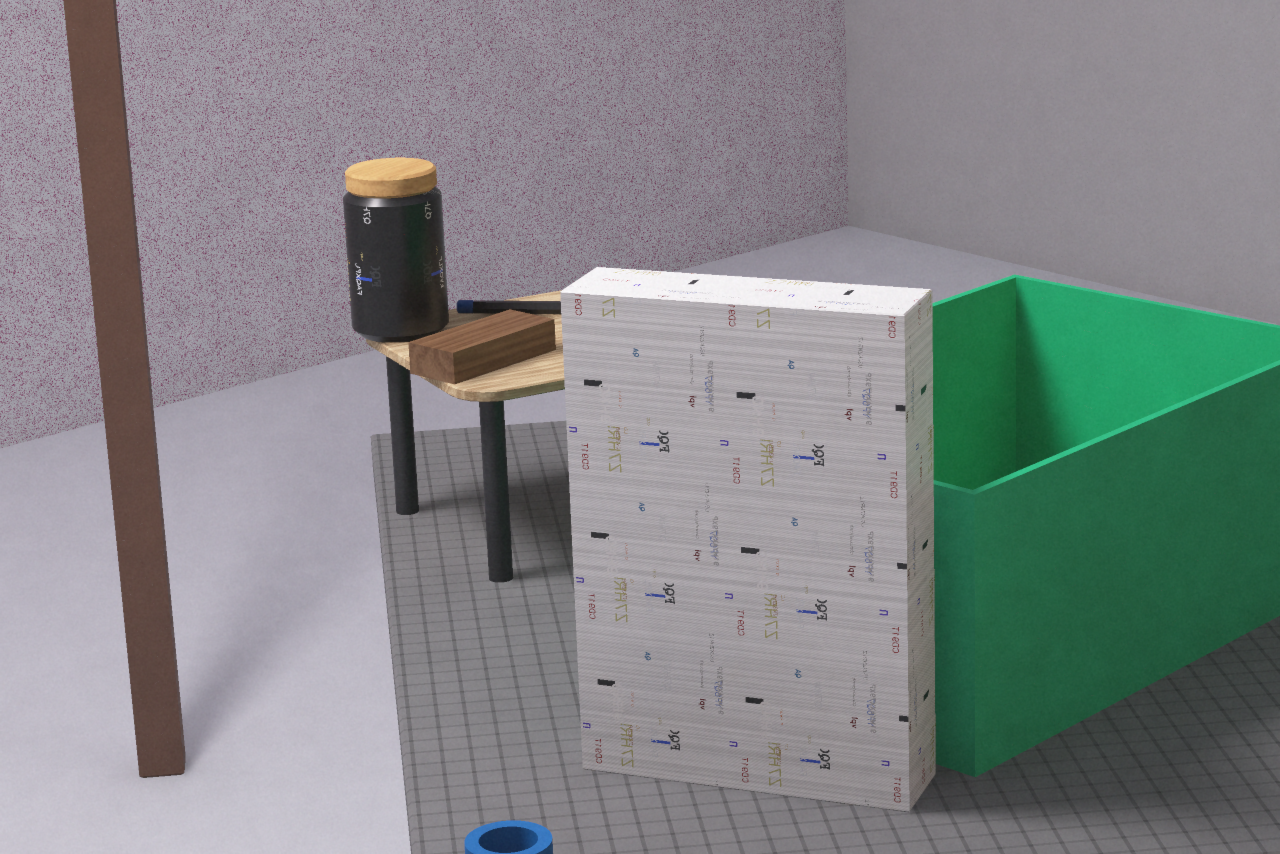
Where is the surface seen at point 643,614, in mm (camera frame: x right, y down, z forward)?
(2, 105, 1663)

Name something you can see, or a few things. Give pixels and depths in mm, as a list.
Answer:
- box (753, 532): 1621 mm

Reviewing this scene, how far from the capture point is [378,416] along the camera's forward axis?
480.8 cm

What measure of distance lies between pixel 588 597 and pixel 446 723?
160mm

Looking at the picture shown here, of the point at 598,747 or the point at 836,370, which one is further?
the point at 598,747

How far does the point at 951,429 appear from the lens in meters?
2.030

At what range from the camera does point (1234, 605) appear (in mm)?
1850

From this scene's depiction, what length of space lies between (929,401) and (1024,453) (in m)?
0.491

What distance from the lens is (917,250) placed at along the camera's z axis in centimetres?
568.1

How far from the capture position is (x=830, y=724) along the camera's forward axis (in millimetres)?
1640

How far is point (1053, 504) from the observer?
168.4 cm

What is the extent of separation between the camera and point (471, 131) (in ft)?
17.097

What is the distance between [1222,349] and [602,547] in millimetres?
508

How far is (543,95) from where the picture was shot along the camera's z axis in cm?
530.1

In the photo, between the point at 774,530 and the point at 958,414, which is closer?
the point at 774,530

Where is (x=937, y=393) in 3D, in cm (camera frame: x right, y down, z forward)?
(20.2, -2.3, 201.0)

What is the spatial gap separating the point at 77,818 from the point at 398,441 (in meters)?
1.433

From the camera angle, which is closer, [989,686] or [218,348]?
[989,686]
